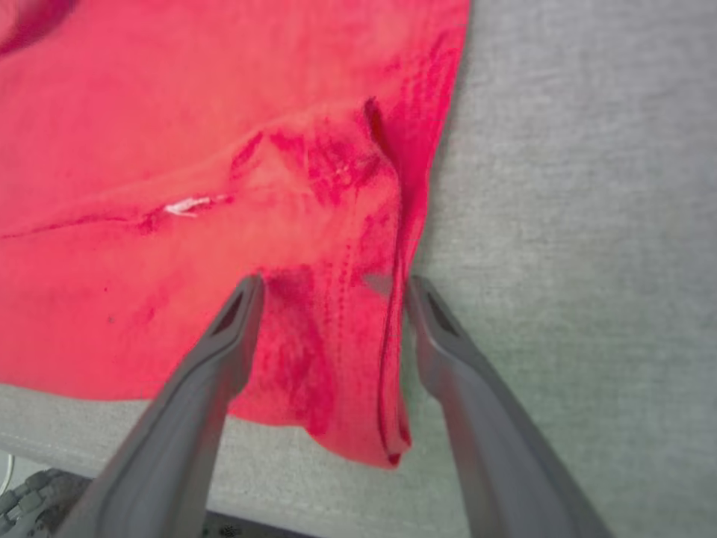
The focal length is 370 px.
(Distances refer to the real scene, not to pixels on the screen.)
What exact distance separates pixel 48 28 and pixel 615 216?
286 mm

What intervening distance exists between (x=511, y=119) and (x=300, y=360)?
10.5 cm

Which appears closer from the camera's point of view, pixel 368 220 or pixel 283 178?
pixel 368 220

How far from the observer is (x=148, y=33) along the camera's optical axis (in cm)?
17.0

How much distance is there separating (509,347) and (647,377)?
3.6cm

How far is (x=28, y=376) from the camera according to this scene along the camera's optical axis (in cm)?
16.0

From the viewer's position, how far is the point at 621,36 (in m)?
0.118

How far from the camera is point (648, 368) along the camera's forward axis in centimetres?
10.5

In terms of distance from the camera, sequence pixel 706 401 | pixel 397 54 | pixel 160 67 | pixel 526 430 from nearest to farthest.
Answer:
pixel 526 430 < pixel 706 401 < pixel 397 54 < pixel 160 67

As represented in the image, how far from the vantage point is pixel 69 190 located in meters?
0.167

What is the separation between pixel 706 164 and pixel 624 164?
0.069 ft

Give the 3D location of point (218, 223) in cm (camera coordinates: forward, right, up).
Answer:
(14.0, -5.5, 1.8)

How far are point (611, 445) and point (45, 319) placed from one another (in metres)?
0.224

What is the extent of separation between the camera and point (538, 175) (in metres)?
0.118

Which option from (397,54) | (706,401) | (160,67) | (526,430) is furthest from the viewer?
(160,67)

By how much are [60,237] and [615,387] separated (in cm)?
22.0

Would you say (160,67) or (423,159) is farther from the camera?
(160,67)

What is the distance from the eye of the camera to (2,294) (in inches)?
6.34

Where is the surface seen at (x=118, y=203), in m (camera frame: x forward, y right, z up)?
(0.151, -0.104, 0.028)

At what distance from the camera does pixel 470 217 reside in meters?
0.121

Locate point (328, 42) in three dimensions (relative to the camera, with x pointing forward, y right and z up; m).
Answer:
(0.143, -0.012, 0.090)

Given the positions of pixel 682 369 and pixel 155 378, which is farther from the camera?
pixel 155 378

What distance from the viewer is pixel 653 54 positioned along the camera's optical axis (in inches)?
4.53
